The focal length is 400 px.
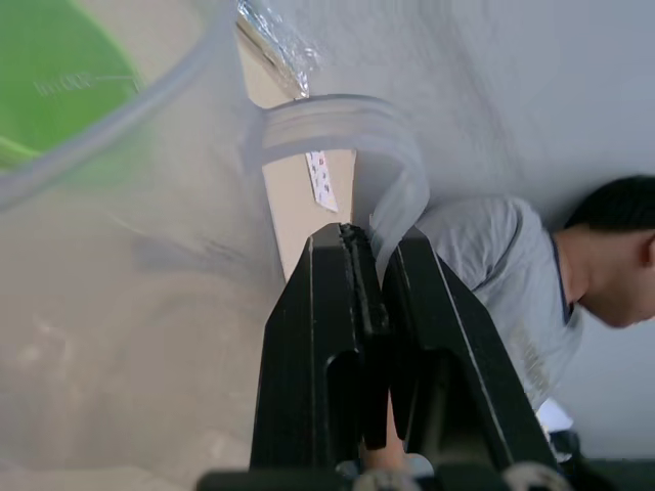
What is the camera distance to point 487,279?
0.771m

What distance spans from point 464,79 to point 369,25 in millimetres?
193

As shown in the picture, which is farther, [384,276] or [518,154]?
[518,154]

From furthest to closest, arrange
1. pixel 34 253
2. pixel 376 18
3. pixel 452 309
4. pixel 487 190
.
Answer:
pixel 487 190, pixel 376 18, pixel 34 253, pixel 452 309

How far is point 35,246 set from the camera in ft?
0.698

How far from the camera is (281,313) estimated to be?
0.063 m

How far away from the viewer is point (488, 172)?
86.9 cm

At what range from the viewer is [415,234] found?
0.234 feet

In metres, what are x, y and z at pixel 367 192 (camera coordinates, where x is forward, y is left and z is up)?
(0.077, -0.008, 0.009)

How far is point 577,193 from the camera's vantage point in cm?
87.1

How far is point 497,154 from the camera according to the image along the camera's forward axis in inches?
32.92

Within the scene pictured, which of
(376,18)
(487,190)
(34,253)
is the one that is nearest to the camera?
(34,253)

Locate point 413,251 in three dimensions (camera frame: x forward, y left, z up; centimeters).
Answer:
(6.9, -1.5, -0.2)

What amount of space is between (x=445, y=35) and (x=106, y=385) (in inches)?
26.38

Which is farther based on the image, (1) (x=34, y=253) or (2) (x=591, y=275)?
(2) (x=591, y=275)

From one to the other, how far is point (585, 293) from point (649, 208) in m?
0.203

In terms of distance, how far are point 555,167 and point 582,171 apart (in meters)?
0.059

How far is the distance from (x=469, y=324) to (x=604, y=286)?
93.5cm

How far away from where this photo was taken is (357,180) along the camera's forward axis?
77mm

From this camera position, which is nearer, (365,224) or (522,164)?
(365,224)

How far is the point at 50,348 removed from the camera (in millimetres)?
213

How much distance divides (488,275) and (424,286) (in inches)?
30.26

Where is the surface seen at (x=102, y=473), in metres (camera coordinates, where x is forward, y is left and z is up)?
(0.212, 0.120, -0.125)
